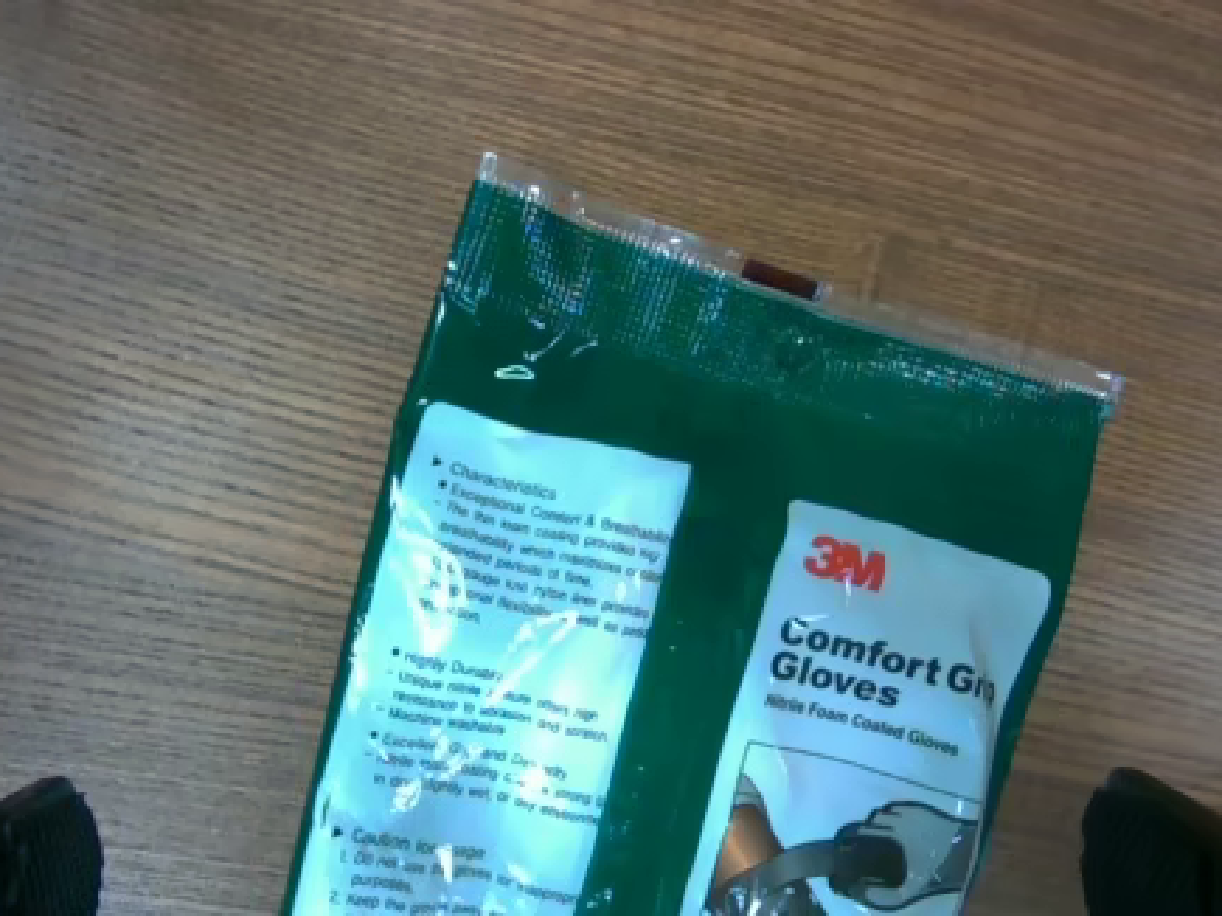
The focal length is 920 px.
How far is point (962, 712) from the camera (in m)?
0.178
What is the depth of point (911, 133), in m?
0.192
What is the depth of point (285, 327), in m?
0.174
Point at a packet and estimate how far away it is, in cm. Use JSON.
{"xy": [726, 538], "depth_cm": 17.1}
